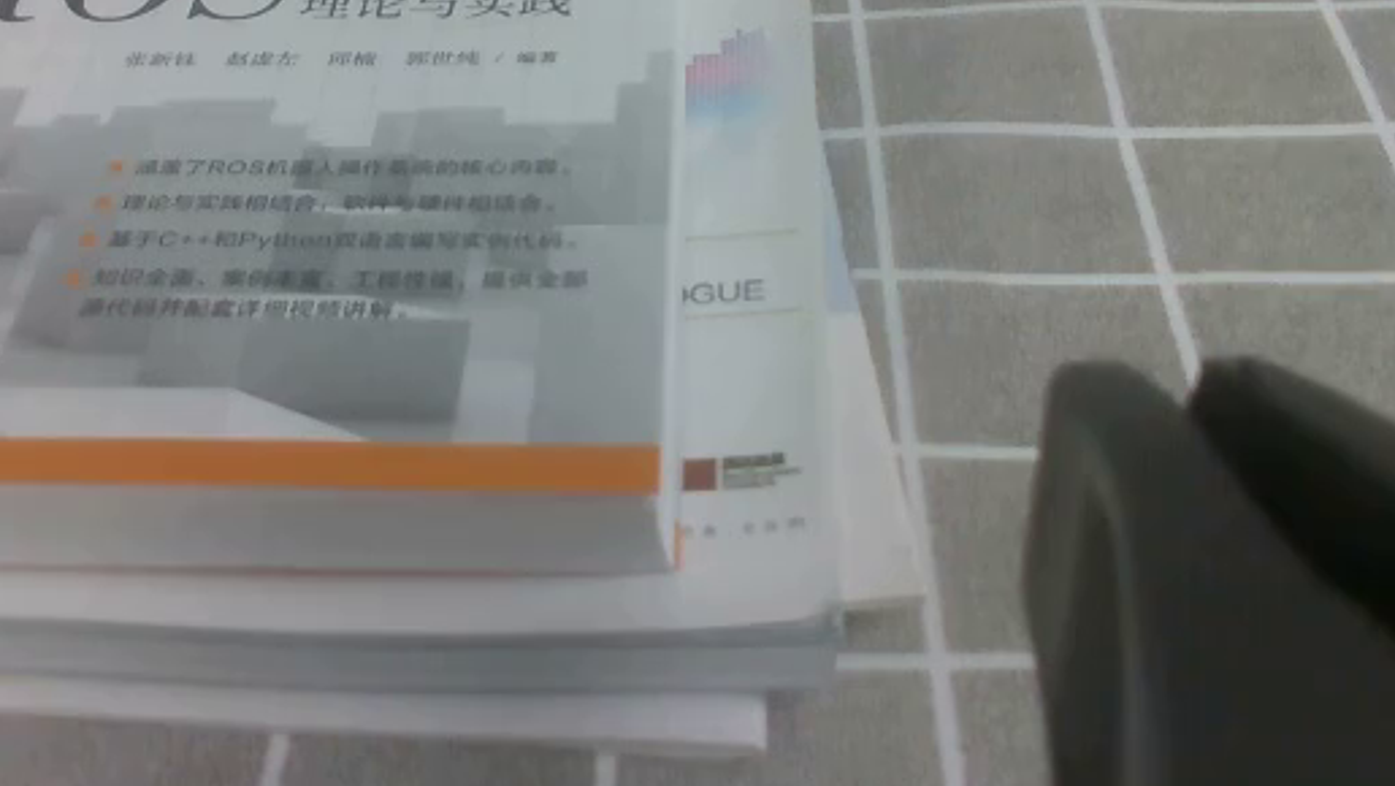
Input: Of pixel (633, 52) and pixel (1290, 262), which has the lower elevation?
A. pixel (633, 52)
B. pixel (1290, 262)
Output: B.
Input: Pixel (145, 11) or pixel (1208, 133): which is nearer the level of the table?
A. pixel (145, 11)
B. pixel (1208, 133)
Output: B.
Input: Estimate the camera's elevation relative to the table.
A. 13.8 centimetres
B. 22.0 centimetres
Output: B.
